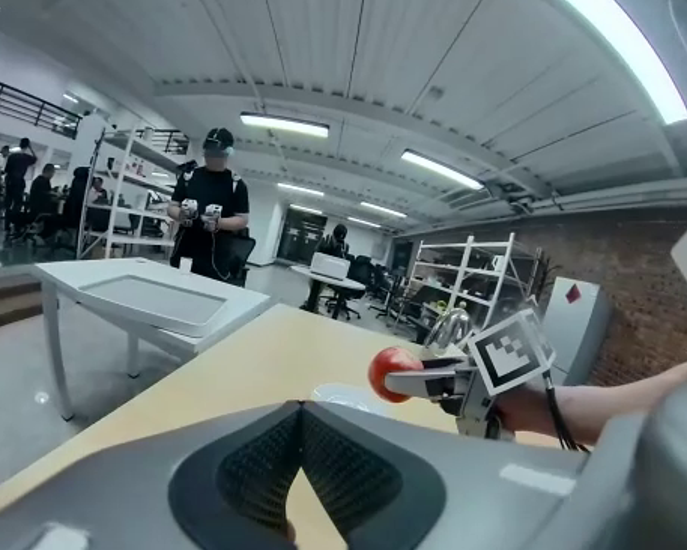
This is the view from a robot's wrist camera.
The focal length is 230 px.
Question: Please tell me the depth of the point at column 331, row 152 as seen from the camera. Report lengths in m. Use a full sentence.
Answer: Relative to the camera, the point at column 331, row 152 sits at a depth of 3.89 m.

Question: Distance of the point at column 399, row 107 from camera < 5 m?
Answer: Yes.

Question: distance camera the point at column 299, row 313
Report lengths in m. Use a full sentence.
Answer: The camera is separated from the point at column 299, row 313 by 0.89 m.

Question: Estimate depth: the point at column 393, row 160. Report lengths in m. Use a full sentence.
Answer: Relative to the camera, the point at column 393, row 160 sits at a depth of 3.66 m.

Question: Can you estimate how far the point at column 275, row 139 is from the point at column 387, row 259 in m? Use a full sentence.
Answer: As the crow flies, the point at column 387, row 259 to the point at column 275, row 139 is 3.68 m.

Question: Is the point at column 387, row 259 nearer the camera than the point at column 275, row 139 is?
Answer: No.

Question: Quick one: depth of the point at column 287, row 169 in m? Use a full sentence.
Answer: The distance between the lens and the point at column 287, row 169 is 4.67 m.

